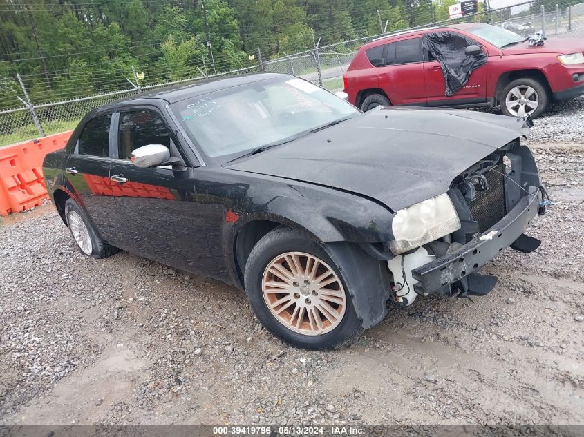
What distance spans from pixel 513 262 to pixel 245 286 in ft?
6.85

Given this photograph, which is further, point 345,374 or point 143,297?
point 143,297

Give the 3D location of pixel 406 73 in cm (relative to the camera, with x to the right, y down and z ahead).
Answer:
(212, -269, 915)

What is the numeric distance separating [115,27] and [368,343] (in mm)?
38370

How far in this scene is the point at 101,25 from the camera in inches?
1401

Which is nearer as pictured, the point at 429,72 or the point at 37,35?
the point at 429,72

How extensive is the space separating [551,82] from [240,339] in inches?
269

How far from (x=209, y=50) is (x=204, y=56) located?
1.69 metres

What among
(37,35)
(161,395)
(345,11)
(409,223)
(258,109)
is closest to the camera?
(409,223)

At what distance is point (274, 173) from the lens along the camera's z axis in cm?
311

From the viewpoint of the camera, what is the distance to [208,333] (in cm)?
371

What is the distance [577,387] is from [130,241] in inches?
143

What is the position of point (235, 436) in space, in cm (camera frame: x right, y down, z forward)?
(-31, 118, 266)

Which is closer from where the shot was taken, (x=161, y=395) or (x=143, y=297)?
(x=161, y=395)

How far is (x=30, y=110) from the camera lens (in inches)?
443

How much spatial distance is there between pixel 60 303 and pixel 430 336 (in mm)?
3467

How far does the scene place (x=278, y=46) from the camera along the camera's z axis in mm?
42562

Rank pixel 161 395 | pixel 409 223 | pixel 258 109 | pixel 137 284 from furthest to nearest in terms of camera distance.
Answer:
pixel 137 284 > pixel 258 109 > pixel 161 395 > pixel 409 223

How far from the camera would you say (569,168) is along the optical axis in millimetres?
5641

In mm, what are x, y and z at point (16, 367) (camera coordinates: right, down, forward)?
(-2084, 1128, 3734)

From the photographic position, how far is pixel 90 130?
4816mm

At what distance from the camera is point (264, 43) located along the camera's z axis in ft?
144

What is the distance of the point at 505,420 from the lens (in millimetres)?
2406
